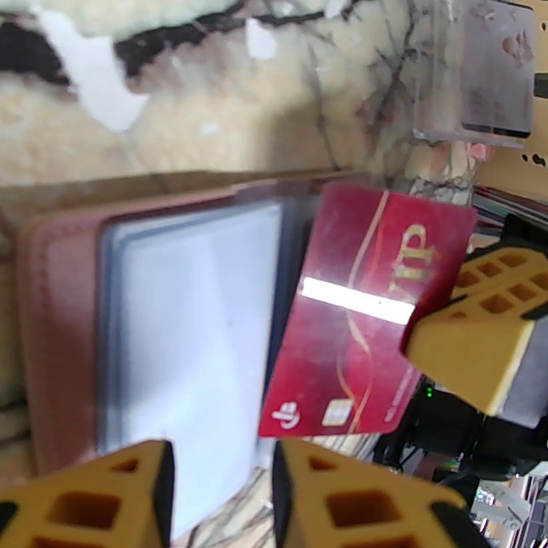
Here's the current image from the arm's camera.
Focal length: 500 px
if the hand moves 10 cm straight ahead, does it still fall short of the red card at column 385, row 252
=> nope
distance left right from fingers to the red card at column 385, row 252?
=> 5.3 cm to the right
